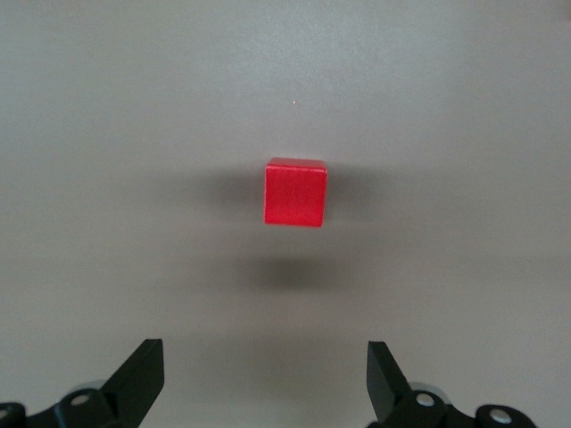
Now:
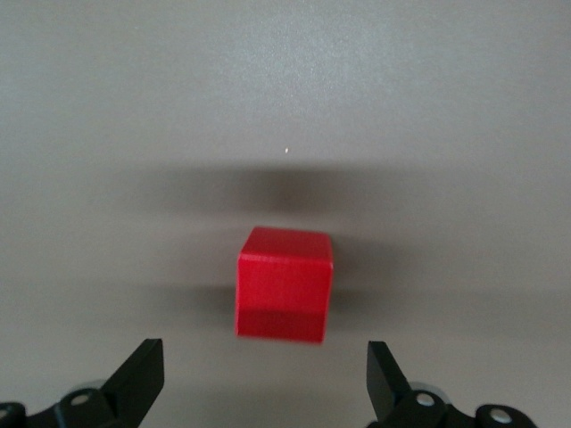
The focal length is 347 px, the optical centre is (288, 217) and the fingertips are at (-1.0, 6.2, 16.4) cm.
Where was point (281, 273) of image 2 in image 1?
[293, 177]
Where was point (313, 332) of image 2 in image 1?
[315, 218]
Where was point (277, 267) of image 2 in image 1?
[290, 173]
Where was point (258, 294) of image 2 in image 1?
[278, 191]
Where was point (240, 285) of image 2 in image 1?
[266, 185]
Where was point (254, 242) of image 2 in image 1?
[274, 161]
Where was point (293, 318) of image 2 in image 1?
[302, 208]
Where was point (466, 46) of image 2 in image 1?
[412, 28]
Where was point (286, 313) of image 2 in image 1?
[297, 204]
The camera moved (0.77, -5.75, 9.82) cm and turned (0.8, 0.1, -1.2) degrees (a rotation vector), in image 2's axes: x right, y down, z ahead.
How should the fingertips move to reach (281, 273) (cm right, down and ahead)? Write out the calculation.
Same point in image 1: (293, 177)
Lens distortion: small
With the camera's turn undone = (293, 177) rotated by (-0.8, -0.1, 1.2) degrees = (293, 182)
Parallax in y = 182 - 273 = -91 px
Pixels from centre = 182 - 217 = -35 px
Depth = (focal length * move down - pixels from centre * move ahead) / parallax = (347 * (-5.75) - (-35) * 9.82) / (-91) = (-1995.25 - (-343.7)) / (-91) = -1651.55 / (-91) = 18.1 cm
Right of the camera = (x - centre x) * depth / focal length = (281 - 288) * 18.1 / 347 = -0.4 cm
Down from the camera = (y - centre y) * depth / focal length = (273 - 217) * 18.1 / 347 = 2.9 cm
From the fingertips = (right, down, depth) - fingertips = (-0.4, 2.9, 18.1) - (-1.0, 6.2, 16.4) = (0.6, -3.3, 1.7) cm
If I closed now, would that point be between the fingertips? no
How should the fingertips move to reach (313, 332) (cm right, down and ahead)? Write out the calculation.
Same point in image 1: (315, 218)
Lens distortion: small
With the camera's turn undone = (315, 218) rotated by (-0.8, -0.1, 1.2) degrees = (314, 223)
Parallax in y = 223 - 332 = -109 px
Pixels from centre = 223 - 217 = 6 px
Depth = (focal length * move down - pixels from centre * move ahead) / parallax = (347 * (-5.75) - 6 * 9.82) / (-109) = (-1995.25 - 58.92) / (-109) = -2054.17 / (-109) = 18.8 cm
Right of the camera = (x - centre x) * depth / focal length = (313 - 288) * 18.8 / 347 = 1.4 cm
Down from the camera = (y - centre y) * depth / focal length = (332 - 217) * 18.8 / 347 = 6.2 cm
From the fingertips = (right, down, depth) - fingertips = (1.4, 6.2, 18.8) - (-1.0, 6.2, 16.4) = (2.4, 0.0, 2.4) cm
If I closed now, would that point be between the fingertips? no
